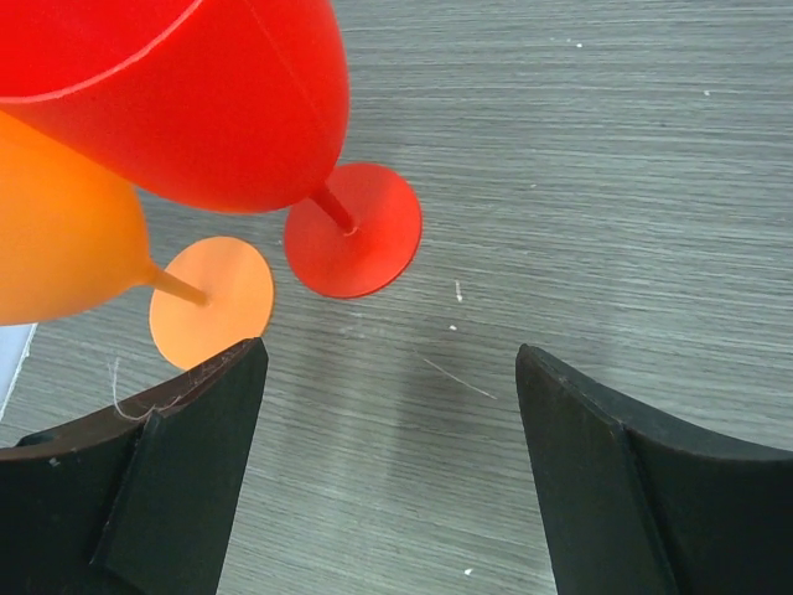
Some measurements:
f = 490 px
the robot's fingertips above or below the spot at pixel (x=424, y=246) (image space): below
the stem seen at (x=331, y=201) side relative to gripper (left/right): left
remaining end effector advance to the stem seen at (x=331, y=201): 89 mm
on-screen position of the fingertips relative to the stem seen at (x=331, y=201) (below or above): below
